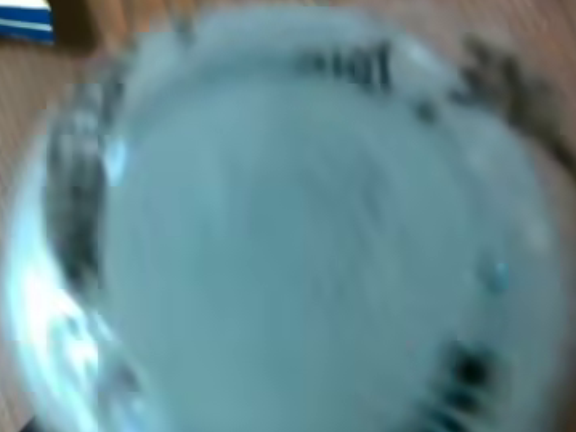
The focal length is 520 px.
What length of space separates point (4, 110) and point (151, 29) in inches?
2.67

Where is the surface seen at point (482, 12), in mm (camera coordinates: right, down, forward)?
(85, -91, 250)

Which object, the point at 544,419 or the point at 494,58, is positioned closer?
the point at 544,419

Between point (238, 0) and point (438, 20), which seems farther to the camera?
point (438, 20)

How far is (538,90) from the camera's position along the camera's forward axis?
0.25 meters

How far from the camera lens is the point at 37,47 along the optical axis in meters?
0.20

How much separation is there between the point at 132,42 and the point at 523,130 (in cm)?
17.1

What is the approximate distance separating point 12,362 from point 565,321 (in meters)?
0.22

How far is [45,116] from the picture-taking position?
191mm

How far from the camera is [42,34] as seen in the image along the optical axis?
0.18 metres

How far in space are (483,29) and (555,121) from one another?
51 millimetres

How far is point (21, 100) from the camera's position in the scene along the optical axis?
0.19m

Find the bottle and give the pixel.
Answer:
(297, 251)

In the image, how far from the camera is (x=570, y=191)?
0.798ft

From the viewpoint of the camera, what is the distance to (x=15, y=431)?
0.17m

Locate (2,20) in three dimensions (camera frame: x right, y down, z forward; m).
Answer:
(-0.103, -0.071, 0.173)

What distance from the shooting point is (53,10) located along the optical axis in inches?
7.88

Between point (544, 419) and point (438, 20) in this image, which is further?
point (438, 20)
